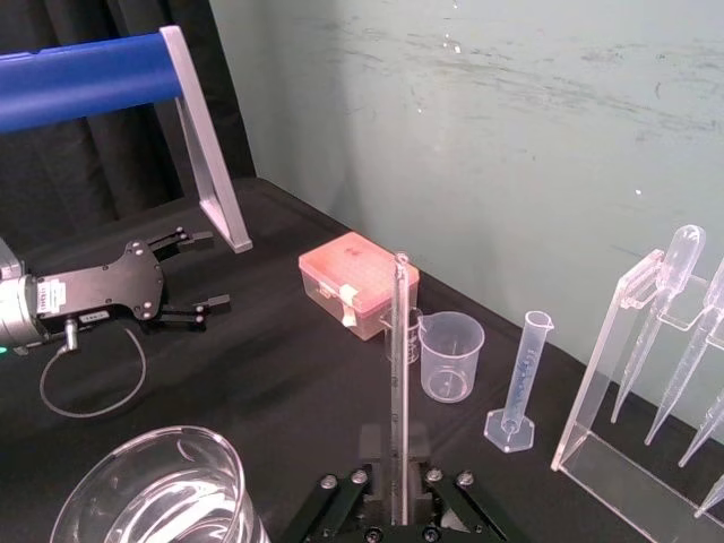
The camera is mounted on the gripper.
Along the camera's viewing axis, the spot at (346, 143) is 104.8 cm out.
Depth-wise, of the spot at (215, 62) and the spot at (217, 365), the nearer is the spot at (217, 365).
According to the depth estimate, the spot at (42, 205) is 103.5 cm from the camera.
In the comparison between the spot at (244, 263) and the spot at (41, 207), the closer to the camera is the spot at (244, 263).
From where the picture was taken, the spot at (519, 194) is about 72.5 cm away.
